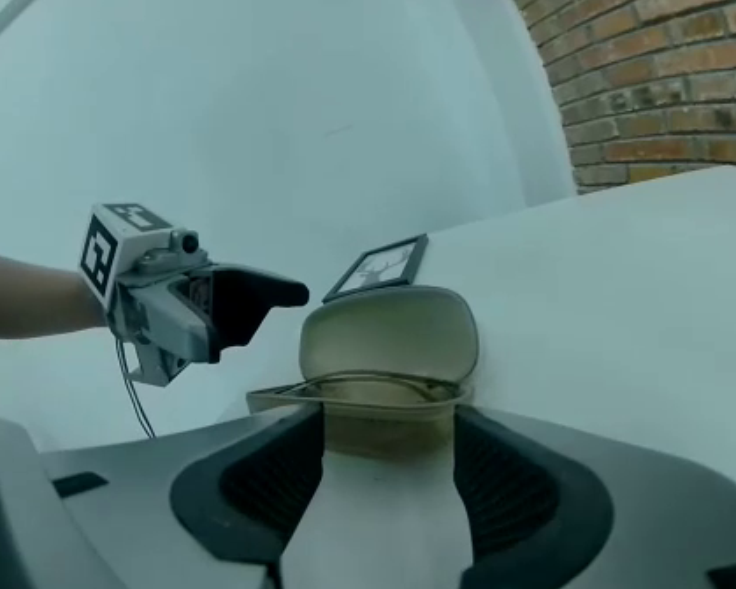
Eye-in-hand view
Depth check: is the spot at pixel (315, 101) in front of the case located at (389, 352) from the camera's point of view? (yes/no)
no

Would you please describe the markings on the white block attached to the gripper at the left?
It has black and white square marker patterns on it.

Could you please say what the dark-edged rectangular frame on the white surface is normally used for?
Displaying a picture

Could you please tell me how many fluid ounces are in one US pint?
16 fluid ounces

distance camera the spot at pixel (534, 81)
around 20.1 inches

At what distance from the camera does the spot at pixel (522, 408) appear?
around 5.9 inches

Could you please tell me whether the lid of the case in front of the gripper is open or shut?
The lid of the case is open.

